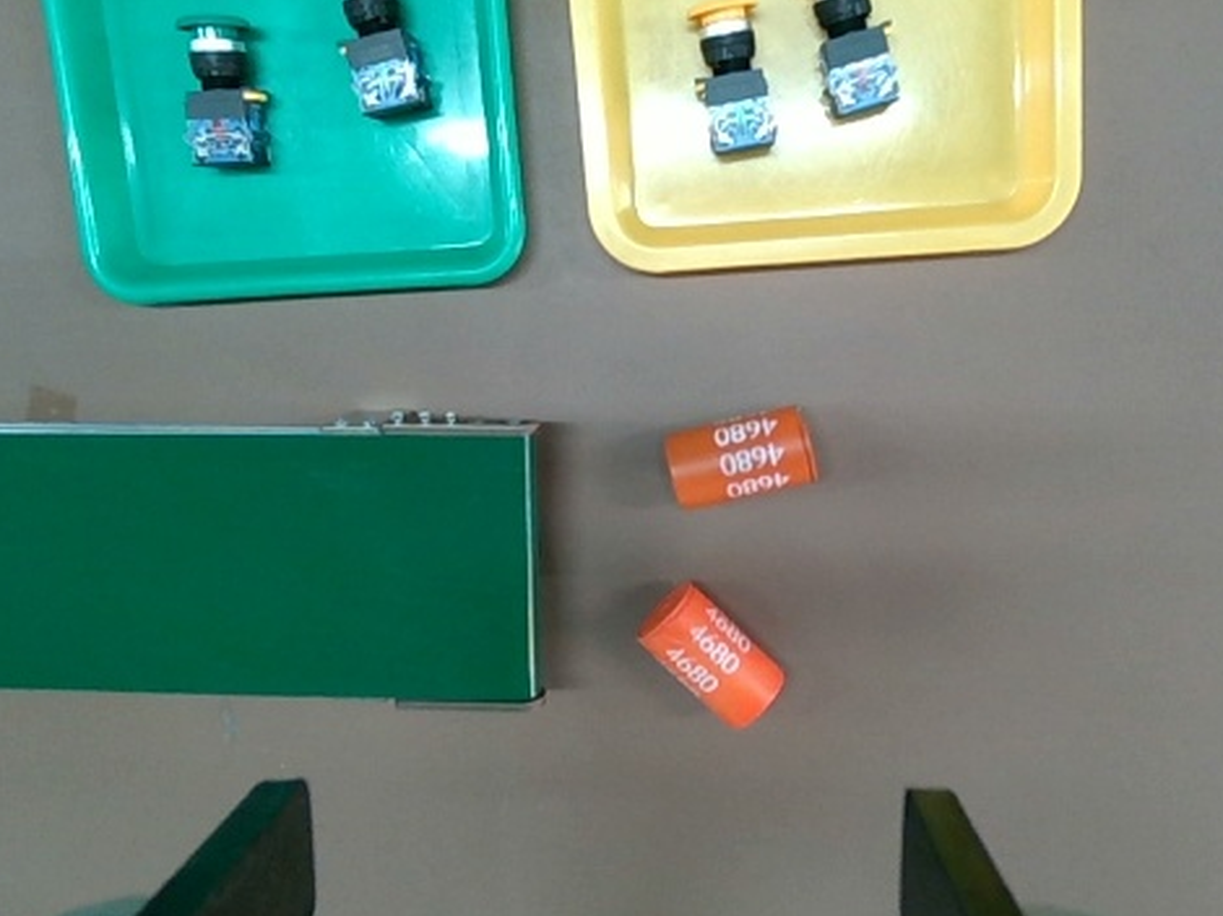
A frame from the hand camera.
Query: How far back from the lens is the orange cylinder located at x=690, y=636?
Result: 58.1 centimeters
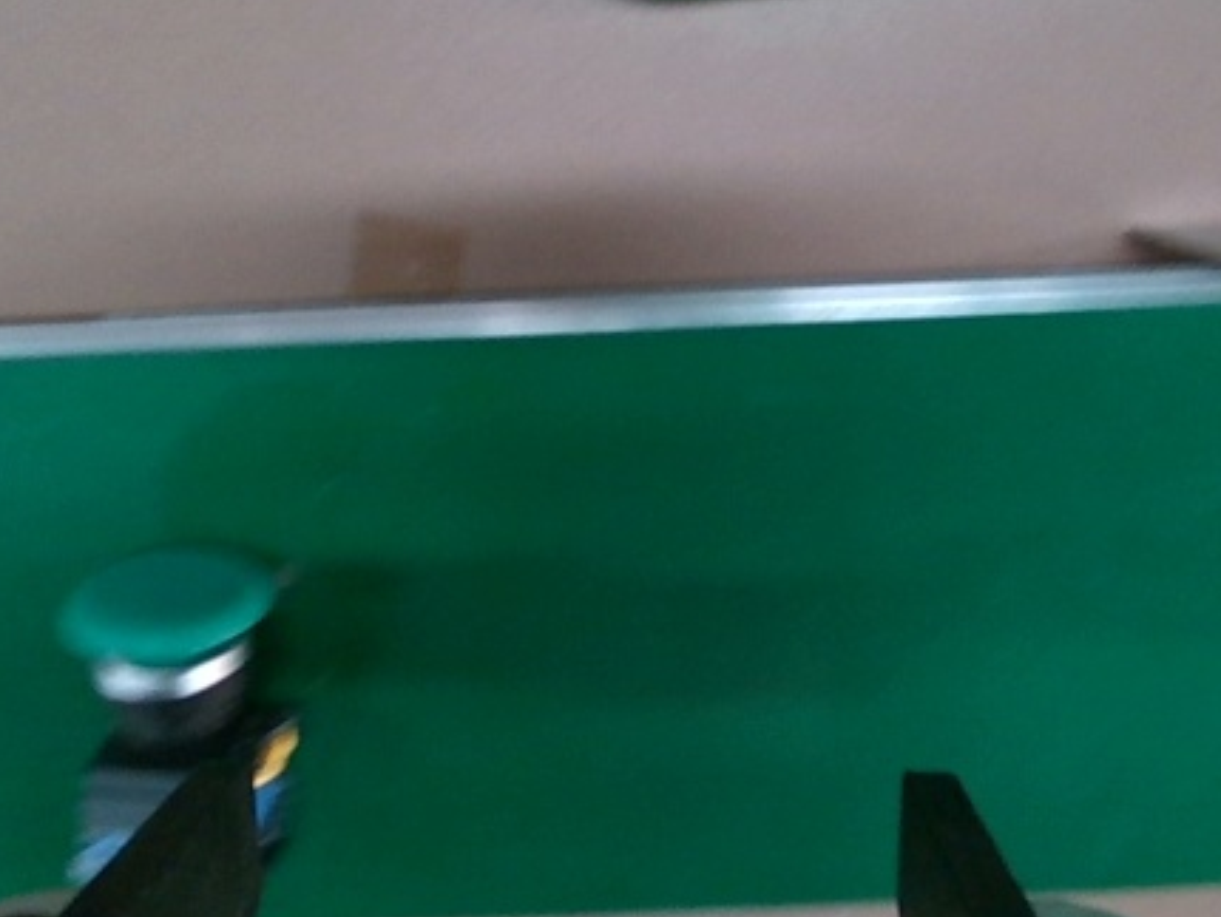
Query: How far back from the lens is the green button located at x=177, y=606?
Result: 22.7 centimeters
